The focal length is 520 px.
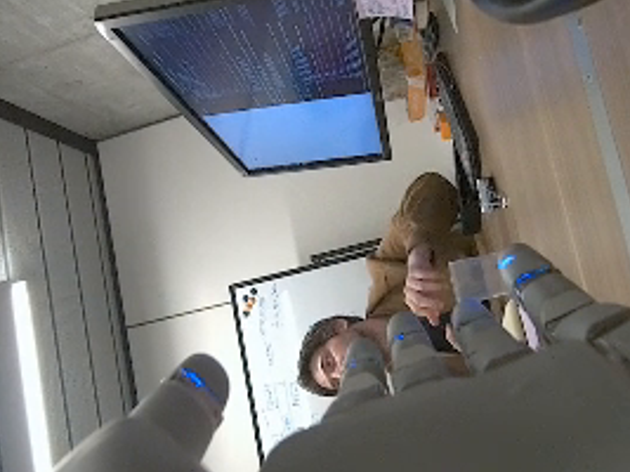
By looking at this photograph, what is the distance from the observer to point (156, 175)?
2556mm

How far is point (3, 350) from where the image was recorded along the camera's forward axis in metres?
1.794

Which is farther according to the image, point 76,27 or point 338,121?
point 76,27

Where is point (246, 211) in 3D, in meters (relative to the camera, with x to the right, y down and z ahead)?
(-0.321, -0.104, 2.457)

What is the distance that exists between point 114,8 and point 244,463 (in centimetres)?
190.2

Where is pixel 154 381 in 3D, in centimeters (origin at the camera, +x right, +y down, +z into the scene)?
(-75.7, 63.3, 244.5)

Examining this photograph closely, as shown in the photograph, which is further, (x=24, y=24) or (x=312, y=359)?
(x=24, y=24)

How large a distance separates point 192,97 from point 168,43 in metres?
0.178

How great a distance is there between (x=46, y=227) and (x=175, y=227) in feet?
1.829

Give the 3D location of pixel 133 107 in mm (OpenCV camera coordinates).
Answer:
(-840, -543, 2431)

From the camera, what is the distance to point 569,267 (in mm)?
381

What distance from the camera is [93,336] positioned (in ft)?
7.702

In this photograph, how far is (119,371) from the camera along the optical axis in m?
2.456

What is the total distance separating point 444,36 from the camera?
1.057 meters

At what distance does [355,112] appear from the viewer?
101.8cm

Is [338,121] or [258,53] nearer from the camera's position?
[258,53]

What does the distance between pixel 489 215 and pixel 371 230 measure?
4.520 ft

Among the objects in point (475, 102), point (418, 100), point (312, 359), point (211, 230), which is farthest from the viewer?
point (211, 230)

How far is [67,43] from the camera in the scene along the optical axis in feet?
6.110

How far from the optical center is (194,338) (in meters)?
2.436

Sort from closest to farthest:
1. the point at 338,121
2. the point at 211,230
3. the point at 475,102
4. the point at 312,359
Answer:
1. the point at 475,102
2. the point at 338,121
3. the point at 312,359
4. the point at 211,230

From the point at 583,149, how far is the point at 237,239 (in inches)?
87.09

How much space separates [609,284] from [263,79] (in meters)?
0.701
